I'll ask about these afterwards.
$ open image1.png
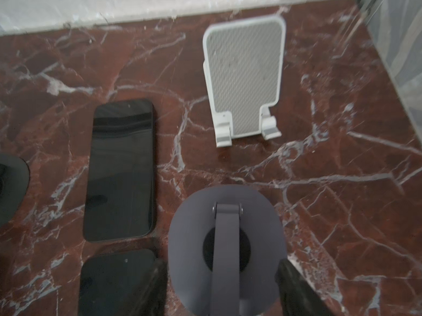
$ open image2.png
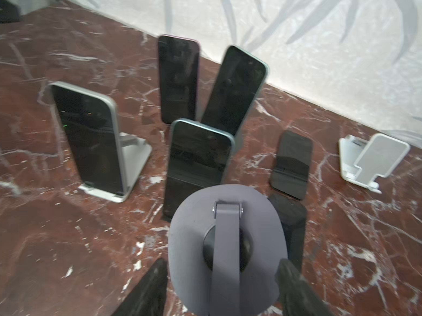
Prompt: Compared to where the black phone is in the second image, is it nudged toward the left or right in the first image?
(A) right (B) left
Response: B

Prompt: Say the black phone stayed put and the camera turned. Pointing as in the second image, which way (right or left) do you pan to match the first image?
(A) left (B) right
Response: B

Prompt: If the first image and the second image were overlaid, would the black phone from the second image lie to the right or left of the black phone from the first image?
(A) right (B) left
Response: A

